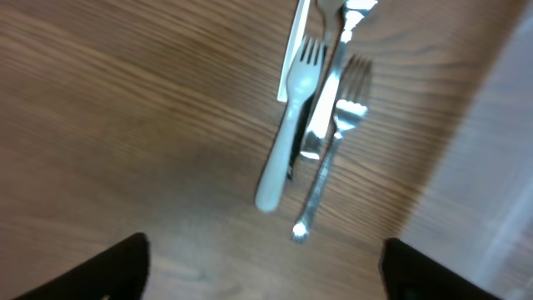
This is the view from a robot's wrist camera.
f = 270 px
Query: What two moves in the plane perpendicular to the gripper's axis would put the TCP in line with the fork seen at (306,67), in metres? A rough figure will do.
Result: 0.03 metres to the right, 0.04 metres up.
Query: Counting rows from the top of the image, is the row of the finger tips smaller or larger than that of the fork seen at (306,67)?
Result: Larger.
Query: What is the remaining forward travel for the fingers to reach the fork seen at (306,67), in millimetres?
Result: 164 millimetres.
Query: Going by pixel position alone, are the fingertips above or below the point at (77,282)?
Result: Above.
